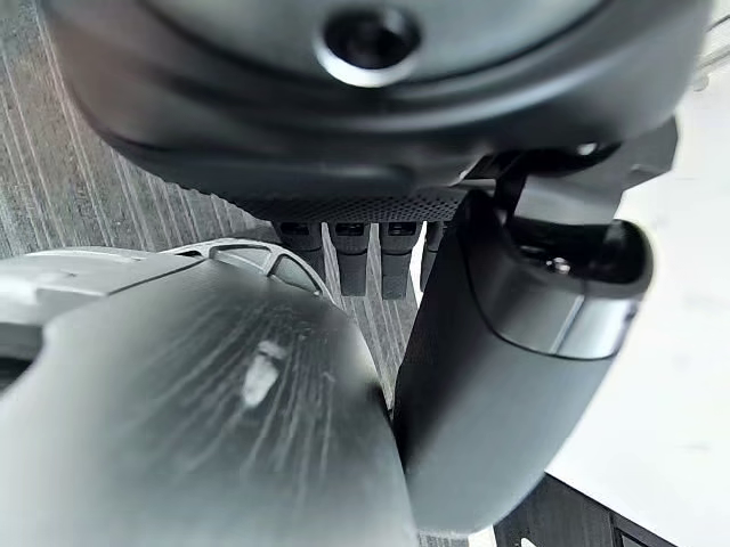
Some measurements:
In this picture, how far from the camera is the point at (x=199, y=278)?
0.106 m
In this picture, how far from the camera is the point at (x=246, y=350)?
0.088 m
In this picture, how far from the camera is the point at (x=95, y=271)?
0.069 m
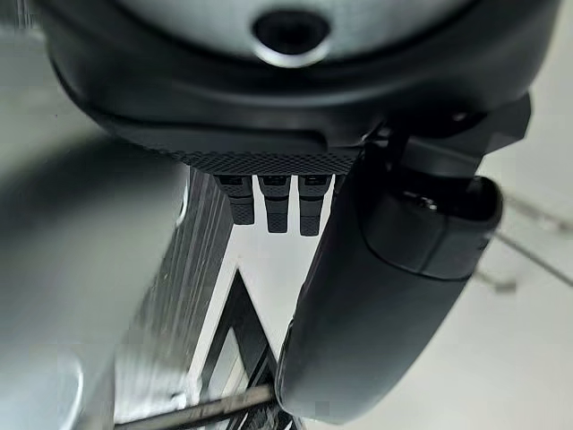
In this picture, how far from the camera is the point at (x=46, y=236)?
0.128 m
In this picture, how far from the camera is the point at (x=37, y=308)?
0.127 m
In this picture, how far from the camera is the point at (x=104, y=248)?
0.155 m
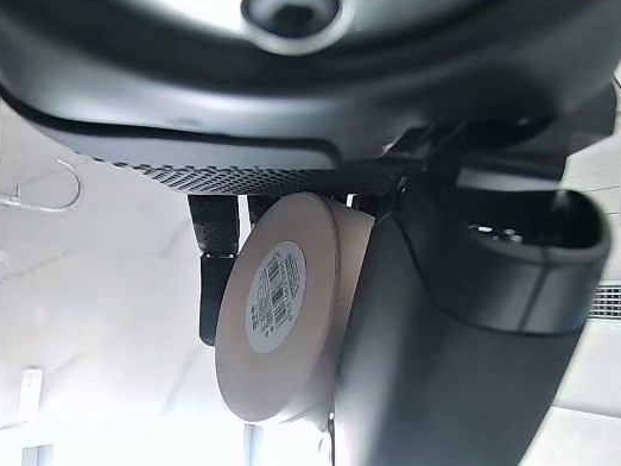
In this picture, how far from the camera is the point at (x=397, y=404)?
0.064 m
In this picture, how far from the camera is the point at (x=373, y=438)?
0.068 m
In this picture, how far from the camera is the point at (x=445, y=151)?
0.063 m
